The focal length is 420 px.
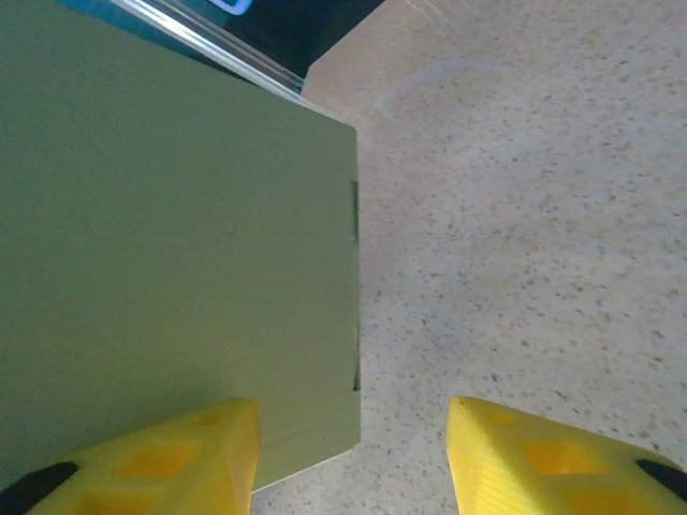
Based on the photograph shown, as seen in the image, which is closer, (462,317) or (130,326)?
(130,326)

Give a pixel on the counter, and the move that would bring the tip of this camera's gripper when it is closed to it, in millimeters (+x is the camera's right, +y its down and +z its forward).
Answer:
(515, 214), offset (107, -65, 172)

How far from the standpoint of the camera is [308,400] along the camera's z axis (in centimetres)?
11.8

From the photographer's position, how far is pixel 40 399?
0.238 ft

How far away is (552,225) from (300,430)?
19.3 cm

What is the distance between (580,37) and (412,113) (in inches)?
6.50

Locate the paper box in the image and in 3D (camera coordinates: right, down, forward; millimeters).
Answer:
(173, 235), at (-36, -6, 88)

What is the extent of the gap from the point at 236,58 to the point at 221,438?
0.803m

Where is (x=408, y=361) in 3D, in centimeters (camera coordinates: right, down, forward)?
(4.5, 7.1, 30.1)

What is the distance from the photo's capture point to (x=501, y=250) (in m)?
0.264

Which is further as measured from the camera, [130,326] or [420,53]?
[420,53]

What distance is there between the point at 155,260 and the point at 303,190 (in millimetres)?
44

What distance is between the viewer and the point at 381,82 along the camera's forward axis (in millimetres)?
491

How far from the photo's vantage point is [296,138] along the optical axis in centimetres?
11.2

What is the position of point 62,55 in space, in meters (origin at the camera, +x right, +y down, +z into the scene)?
(-0.050, -0.036, 0.073)

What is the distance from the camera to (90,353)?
78 mm

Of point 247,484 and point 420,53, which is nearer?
point 247,484

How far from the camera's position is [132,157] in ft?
0.269

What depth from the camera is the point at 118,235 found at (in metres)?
0.081
